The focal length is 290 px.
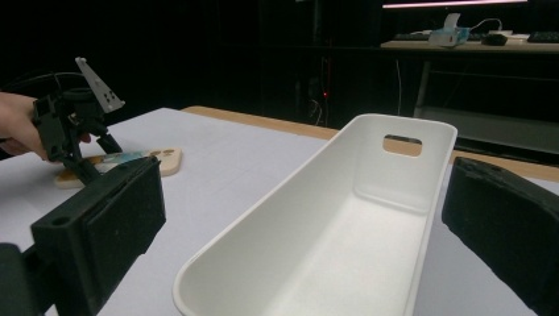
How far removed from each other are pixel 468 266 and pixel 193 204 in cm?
29.0

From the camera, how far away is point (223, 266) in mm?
160

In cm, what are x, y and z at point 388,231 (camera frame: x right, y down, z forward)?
(11.1, 7.4, 28.8)

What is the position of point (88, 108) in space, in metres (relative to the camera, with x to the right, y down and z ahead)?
(-0.250, -0.065, 0.376)

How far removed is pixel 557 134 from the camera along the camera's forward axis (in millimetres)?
1351

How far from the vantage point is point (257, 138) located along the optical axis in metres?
0.519

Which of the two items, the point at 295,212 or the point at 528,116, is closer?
the point at 295,212

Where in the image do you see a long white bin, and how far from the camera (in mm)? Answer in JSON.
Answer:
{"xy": [343, 224], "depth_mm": 300}

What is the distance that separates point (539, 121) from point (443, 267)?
160.5 cm

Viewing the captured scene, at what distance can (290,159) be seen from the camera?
439 millimetres

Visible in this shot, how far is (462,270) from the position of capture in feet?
0.805

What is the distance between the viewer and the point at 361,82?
1.750 m

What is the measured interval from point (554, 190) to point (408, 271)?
0.806 feet

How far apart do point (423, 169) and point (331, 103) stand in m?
1.941

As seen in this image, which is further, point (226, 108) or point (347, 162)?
point (226, 108)

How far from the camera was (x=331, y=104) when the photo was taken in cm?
219.0

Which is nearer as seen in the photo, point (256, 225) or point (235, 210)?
point (256, 225)

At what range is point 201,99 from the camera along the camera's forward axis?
1666mm
